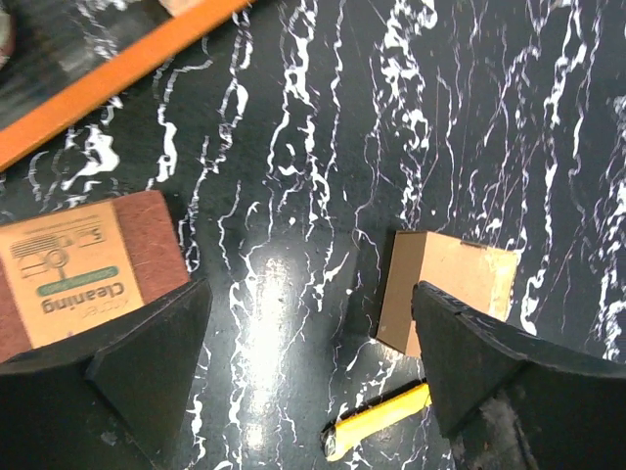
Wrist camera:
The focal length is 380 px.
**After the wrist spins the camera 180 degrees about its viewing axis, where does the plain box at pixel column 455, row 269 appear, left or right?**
left

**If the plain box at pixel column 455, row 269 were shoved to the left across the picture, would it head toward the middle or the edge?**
the middle

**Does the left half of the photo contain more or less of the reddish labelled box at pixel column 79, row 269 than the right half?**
more

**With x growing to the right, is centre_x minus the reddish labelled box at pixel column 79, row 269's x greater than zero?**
yes

